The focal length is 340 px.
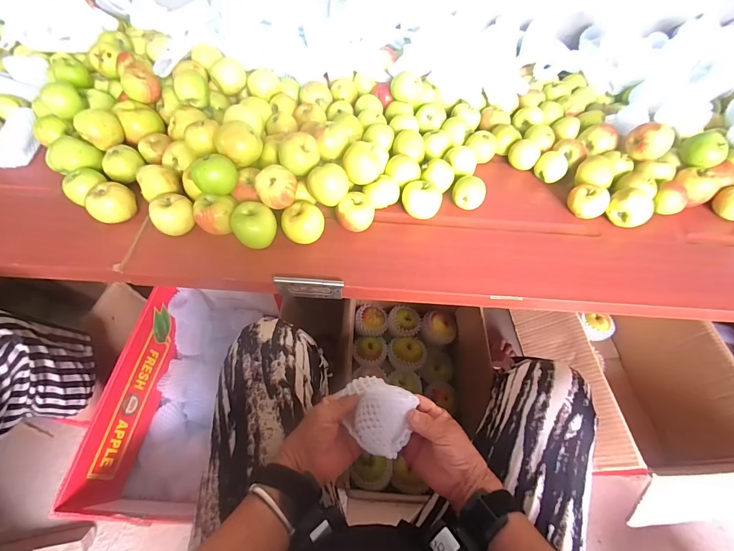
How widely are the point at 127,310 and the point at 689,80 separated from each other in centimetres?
131.0

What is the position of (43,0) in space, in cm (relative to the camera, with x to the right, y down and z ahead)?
(-71.1, -60.3, 73.8)

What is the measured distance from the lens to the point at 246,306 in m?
0.74

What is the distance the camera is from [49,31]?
0.74 metres

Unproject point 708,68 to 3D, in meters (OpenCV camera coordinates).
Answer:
(0.782, -0.475, 0.770)

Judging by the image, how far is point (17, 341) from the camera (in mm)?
429

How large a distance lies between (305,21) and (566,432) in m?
0.93

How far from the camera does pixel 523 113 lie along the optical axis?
2.387 ft

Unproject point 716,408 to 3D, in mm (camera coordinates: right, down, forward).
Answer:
(694, 263, 666)

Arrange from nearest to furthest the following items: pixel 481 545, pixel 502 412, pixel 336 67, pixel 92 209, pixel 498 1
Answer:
pixel 481 545
pixel 502 412
pixel 92 209
pixel 336 67
pixel 498 1

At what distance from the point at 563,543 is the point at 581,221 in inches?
19.76

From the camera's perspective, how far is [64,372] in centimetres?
50.4

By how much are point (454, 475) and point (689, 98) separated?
0.93 m

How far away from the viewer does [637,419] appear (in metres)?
0.85

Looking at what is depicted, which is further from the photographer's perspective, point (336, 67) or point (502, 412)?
point (336, 67)

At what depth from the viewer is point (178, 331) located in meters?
0.69

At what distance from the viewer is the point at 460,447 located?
1.202 feet

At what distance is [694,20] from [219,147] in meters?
1.19

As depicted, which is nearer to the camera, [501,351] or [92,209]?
[92,209]

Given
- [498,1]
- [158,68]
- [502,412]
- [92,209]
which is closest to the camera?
[502,412]

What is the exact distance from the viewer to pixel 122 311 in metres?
0.69

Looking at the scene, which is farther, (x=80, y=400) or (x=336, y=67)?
(x=336, y=67)

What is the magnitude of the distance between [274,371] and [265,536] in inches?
6.15
